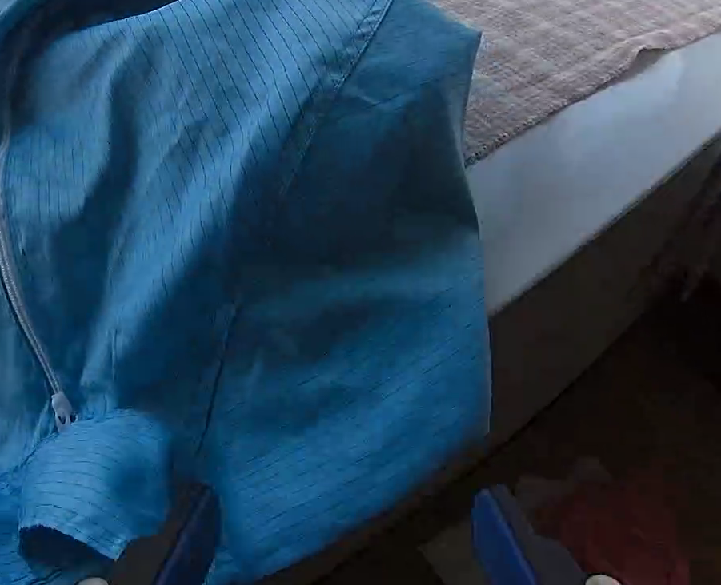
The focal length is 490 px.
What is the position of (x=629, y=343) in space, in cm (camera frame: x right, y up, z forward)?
(35.1, -5.6, 57.4)

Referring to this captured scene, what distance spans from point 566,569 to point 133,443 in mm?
134

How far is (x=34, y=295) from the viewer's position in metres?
0.173

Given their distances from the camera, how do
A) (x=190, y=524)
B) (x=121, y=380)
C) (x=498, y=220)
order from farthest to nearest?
1. (x=498, y=220)
2. (x=121, y=380)
3. (x=190, y=524)

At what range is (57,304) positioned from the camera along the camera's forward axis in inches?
6.87

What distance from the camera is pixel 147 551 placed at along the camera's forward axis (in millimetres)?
75

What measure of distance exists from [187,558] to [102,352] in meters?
0.107

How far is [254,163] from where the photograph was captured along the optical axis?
16.2cm

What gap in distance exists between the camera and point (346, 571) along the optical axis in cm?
47.6

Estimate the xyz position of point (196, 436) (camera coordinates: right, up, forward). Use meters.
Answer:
(-0.059, -0.050, 0.164)

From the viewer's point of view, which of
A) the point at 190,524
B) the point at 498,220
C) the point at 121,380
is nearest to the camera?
the point at 190,524

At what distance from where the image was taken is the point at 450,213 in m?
0.196

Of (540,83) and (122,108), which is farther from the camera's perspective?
(540,83)

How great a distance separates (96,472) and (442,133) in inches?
6.98

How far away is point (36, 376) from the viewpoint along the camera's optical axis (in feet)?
0.565

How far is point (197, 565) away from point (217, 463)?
0.076 meters

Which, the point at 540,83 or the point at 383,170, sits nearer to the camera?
the point at 383,170

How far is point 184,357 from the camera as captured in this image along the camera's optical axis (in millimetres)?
167

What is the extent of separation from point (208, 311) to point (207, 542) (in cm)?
8.9

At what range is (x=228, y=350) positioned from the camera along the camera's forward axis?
170mm

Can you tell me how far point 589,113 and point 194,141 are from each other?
22.2cm

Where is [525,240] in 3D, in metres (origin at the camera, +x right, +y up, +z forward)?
(0.076, 0.026, 0.220)

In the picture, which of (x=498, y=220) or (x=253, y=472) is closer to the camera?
(x=253, y=472)
